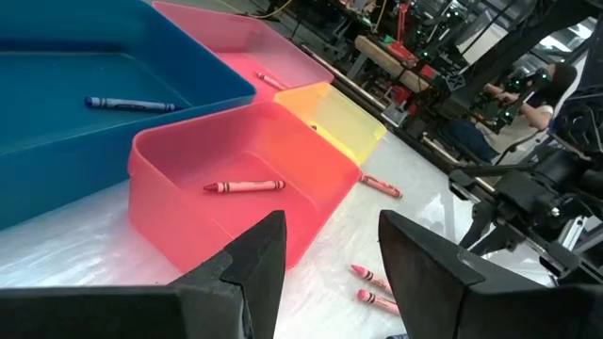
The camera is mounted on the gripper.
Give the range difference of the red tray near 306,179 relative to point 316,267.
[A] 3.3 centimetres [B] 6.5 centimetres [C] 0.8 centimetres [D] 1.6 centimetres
[B] 6.5 centimetres
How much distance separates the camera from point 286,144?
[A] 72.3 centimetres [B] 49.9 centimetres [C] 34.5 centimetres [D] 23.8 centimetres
[C] 34.5 centimetres
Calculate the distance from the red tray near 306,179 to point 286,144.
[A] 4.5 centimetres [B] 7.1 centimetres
[A] 4.5 centimetres
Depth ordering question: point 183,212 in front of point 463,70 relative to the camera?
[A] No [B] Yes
[B] Yes
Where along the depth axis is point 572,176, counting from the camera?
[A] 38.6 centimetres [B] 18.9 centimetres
[A] 38.6 centimetres
